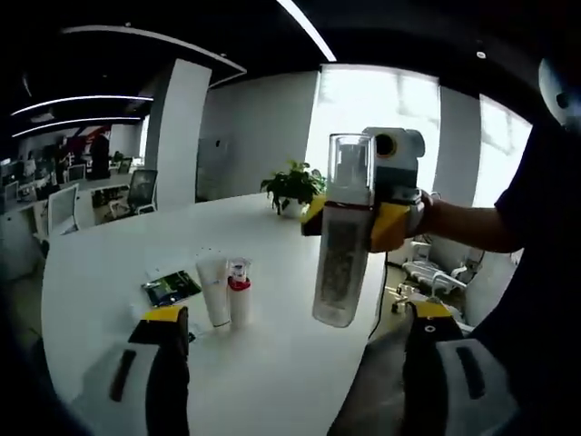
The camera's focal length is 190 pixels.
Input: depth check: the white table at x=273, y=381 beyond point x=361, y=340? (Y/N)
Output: N.
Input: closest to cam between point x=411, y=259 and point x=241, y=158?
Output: Point x=411, y=259.
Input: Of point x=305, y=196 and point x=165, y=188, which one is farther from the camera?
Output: Point x=165, y=188.
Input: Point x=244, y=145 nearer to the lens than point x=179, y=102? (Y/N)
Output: N.
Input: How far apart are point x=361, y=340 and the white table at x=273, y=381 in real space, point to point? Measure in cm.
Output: Approximately 23 cm.
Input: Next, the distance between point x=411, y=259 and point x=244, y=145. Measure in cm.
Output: Approximately 295 cm.
